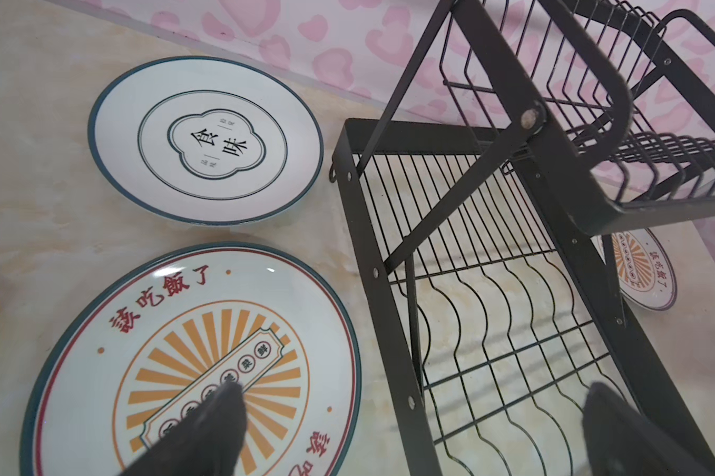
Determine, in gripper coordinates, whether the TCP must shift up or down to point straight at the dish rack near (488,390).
down
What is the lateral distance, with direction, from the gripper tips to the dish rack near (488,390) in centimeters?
right: 7.7
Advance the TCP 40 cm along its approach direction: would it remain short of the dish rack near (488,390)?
no
